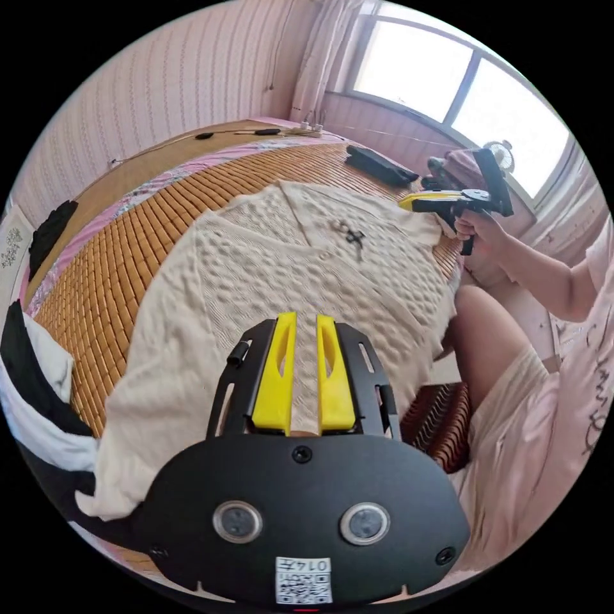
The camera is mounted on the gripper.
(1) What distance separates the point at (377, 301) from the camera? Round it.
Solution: Estimated at 29 centimeters.
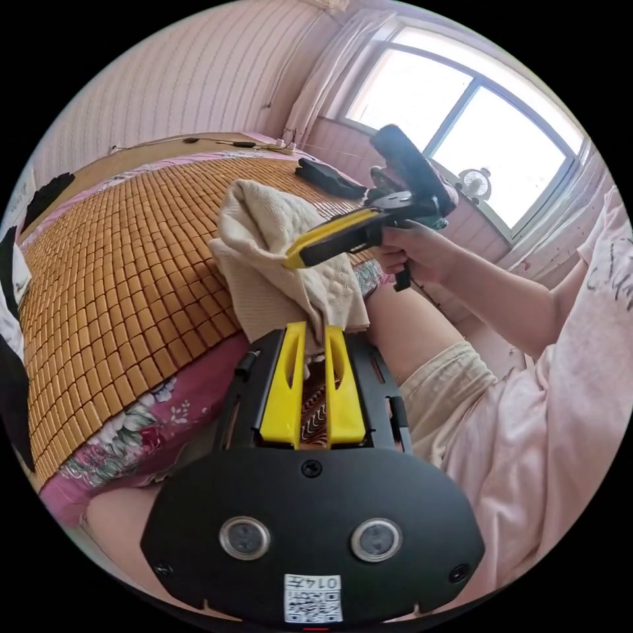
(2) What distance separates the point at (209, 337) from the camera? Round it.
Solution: Estimated at 23 centimeters.
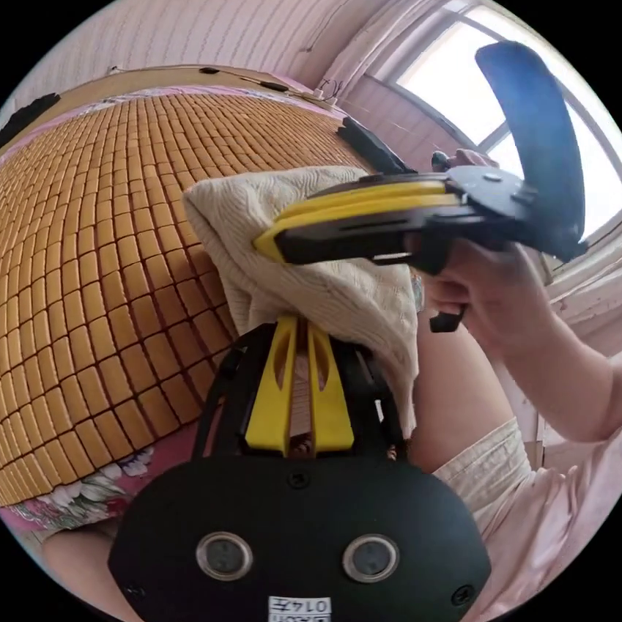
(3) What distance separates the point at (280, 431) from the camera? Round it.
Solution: Estimated at 6 centimeters.
